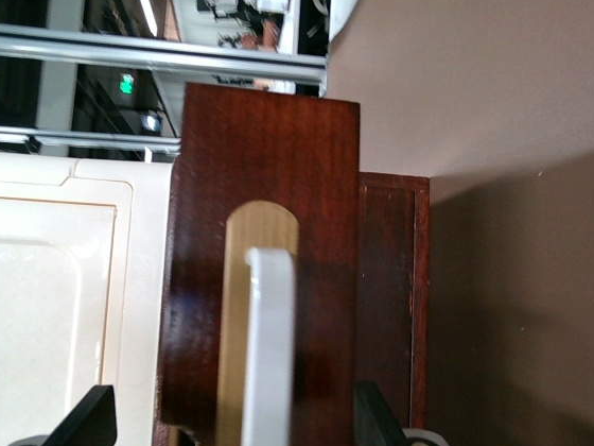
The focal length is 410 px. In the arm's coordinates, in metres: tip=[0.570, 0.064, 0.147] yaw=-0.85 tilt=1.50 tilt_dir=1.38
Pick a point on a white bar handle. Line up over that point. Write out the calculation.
White bar handle: at (269, 371)
Spot straight below the gripper: (231, 369)
Error right in the image ≈ 0.033 m
Error up in the image ≈ -0.016 m
Image right, in the arm's axes = (cos(yaw), sin(yaw)) = (cos(-0.85), sin(-0.85)) = (0.660, -0.751)
Image up, in the arm's axes = (-sin(yaw), cos(yaw)) = (0.751, 0.660)
Move = error right × image right + error up × image up = 0.033 × (0.660, -0.751) + (-0.016) × (0.751, 0.660) = (0.010, -0.035) m
Goal = tip + move = (0.570, 0.064) + (0.010, -0.035) = (0.580, 0.029) m
Length of the move = √(0.010² + (-0.035)²) = 0.036 m
Already lined up (within 0.02 m)? 0.036 ≥ 0.02, so no
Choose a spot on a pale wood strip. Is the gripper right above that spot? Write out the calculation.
Pale wood strip: at (233, 343)
Spot straight below the gripper: (231, 369)
Error right in the image ≈ 0.013 m
Error up in the image ≈ 0.004 m
Image right, in the arm's axes = (cos(yaw), sin(yaw)) = (cos(-0.85), sin(-0.85)) = (0.660, -0.751)
Image up, in the arm's axes = (-sin(yaw), cos(yaw)) = (0.751, 0.660)
Move = error right × image right + error up × image up = 0.013 × (0.660, -0.751) + 0.004 × (0.751, 0.660) = (0.012, -0.007) m
Goal = tip + move = (0.570, 0.064) + (0.012, -0.007) = (0.582, 0.057) m
Length of the move = √(0.012² + (-0.007)²) = 0.014 m
Lined up (within 0.02 m)? 0.014 < 0.02, so yes
